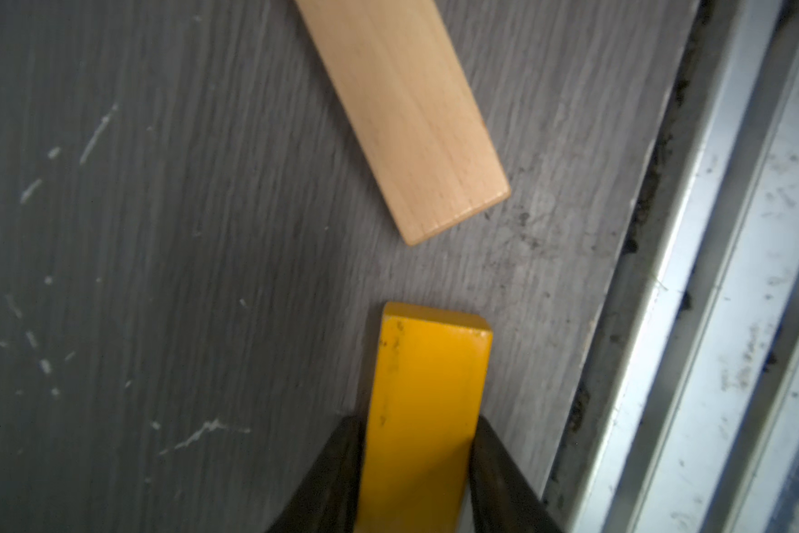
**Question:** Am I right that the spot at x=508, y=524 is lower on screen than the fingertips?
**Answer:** Yes.

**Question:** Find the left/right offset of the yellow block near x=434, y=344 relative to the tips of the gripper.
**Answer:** 0.7 cm to the right.

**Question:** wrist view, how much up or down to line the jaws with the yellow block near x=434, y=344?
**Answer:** 3.5 cm up.

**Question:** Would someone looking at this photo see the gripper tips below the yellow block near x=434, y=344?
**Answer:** Yes.

